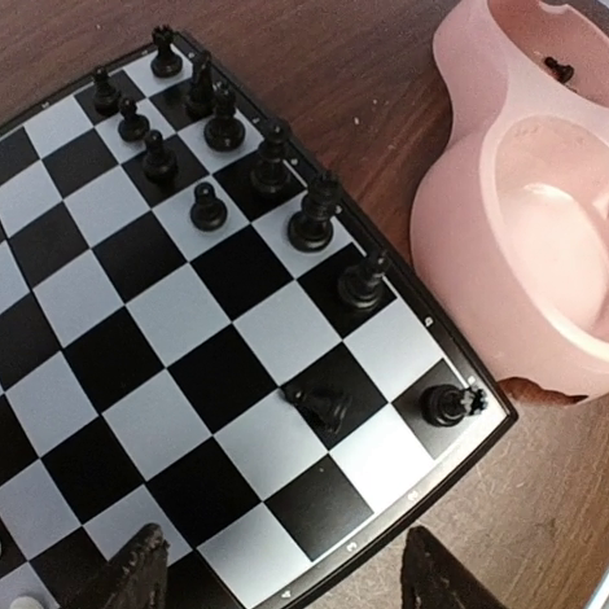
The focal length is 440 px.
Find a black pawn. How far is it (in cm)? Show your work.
Location: (207, 214)
Endpoints: (192, 207), (226, 207)
Span in the image = 226 − 192 = 34 px
True span ≈ 1.4 cm
Distance from the camera = focal length × true span / span in the image = 440 × 1.4 / 34 = 18.1 cm
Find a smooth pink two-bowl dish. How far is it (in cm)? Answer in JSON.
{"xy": [544, 240], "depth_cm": 20.7}
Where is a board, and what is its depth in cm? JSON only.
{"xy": [106, 349], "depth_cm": 16.4}
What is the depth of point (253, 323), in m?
0.173
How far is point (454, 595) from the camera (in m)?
0.062
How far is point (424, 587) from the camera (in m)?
0.075
